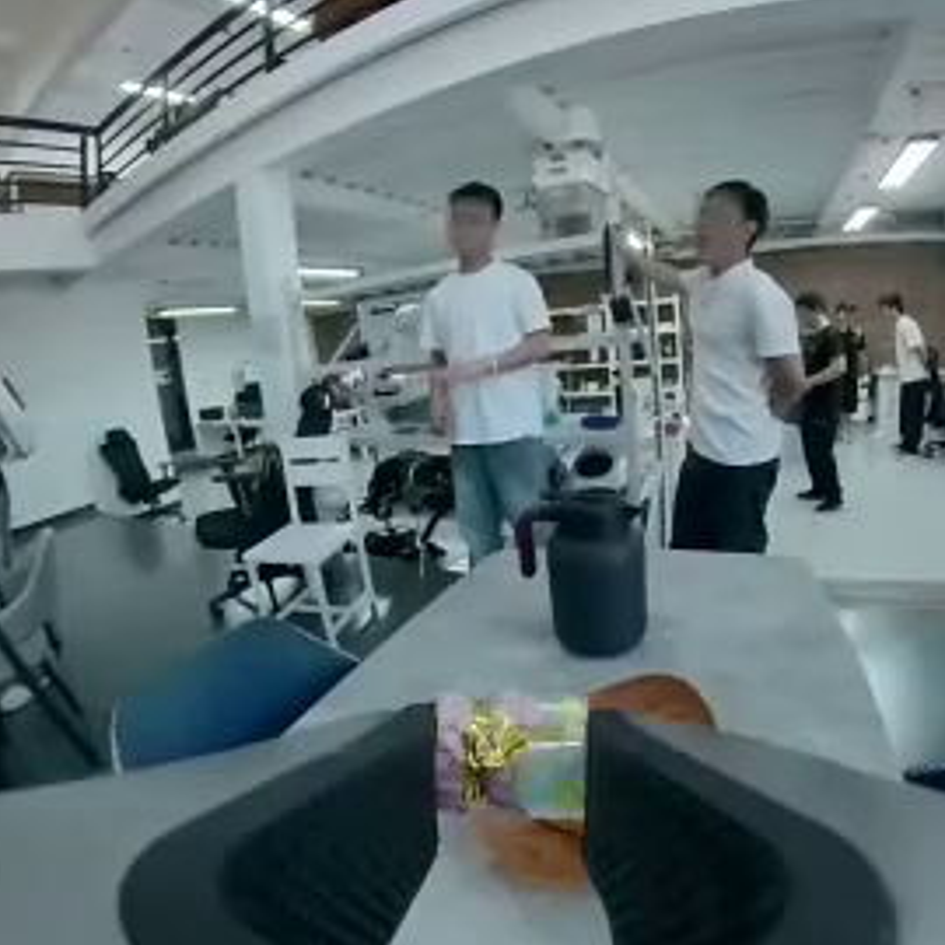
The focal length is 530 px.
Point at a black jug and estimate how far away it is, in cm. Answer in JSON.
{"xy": [596, 568], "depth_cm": 66.6}
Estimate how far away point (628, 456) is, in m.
2.24
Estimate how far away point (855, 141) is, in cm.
311.2
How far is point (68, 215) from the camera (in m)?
3.62
